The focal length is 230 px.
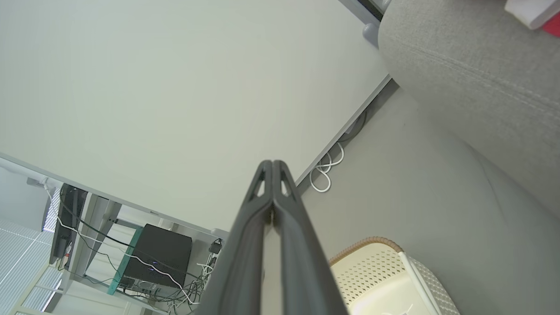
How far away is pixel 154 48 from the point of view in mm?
587

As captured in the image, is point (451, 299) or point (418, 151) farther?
point (418, 151)

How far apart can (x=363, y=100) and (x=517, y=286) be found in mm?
579

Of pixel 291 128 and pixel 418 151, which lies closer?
pixel 418 151

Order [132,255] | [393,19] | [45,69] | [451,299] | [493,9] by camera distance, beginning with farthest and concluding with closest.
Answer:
[132,255]
[45,69]
[451,299]
[393,19]
[493,9]

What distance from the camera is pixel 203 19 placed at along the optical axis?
0.567 metres

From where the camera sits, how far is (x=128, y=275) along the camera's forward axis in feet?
5.064

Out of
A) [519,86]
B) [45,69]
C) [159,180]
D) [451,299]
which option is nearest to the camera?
[519,86]

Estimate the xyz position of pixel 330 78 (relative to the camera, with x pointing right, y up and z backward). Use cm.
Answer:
(15.6, 24.6, -69.7)

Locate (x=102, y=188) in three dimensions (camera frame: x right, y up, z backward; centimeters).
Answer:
(-66.0, -11.6, -80.5)

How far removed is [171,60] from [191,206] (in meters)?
0.558

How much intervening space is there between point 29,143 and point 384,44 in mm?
1046

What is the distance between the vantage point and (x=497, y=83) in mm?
185

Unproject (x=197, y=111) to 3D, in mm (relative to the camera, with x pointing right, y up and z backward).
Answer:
(-261, 145, -697)

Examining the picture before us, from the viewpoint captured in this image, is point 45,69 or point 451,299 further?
point 45,69

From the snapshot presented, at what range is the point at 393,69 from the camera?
1.245ft

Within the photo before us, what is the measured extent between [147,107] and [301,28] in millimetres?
505

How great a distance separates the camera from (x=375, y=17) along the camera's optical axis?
24.68 inches

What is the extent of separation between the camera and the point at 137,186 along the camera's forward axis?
821mm

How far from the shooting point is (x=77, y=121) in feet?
2.171

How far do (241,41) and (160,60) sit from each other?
230mm

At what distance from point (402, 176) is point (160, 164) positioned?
30.41 inches

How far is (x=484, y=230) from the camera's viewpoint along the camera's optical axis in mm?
415
